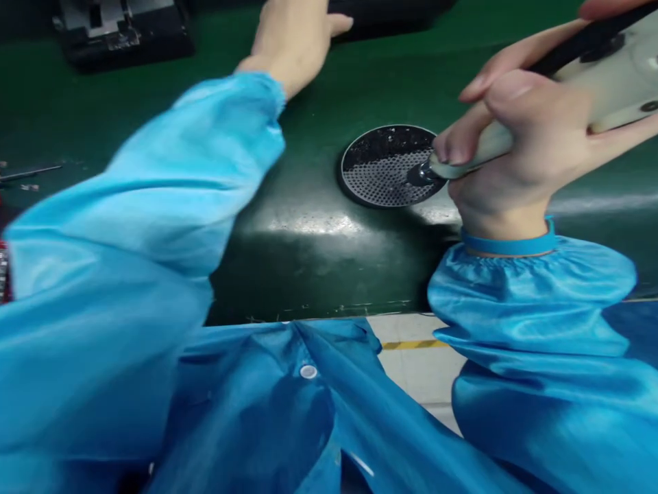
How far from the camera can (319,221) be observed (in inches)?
10.34

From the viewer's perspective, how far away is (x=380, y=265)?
27.9 centimetres

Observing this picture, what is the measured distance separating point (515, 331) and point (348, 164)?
0.256 metres

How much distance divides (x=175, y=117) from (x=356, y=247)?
0.747 ft

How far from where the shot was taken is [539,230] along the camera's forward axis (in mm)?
204

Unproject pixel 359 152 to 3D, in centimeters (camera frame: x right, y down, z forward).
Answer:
(3.1, -13.9, 25.4)

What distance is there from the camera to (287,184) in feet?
0.840

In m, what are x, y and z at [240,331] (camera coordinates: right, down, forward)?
(-0.140, 0.179, 0.321)

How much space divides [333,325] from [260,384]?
0.202m

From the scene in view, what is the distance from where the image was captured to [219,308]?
0.795ft

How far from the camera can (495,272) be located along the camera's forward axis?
0.233 metres

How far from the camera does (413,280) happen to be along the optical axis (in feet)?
0.949

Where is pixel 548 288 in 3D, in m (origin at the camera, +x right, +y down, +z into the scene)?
(0.158, 0.041, 0.214)

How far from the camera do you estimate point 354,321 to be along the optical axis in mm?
463

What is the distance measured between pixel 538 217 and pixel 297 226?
0.191m

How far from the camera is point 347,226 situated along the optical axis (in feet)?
0.884
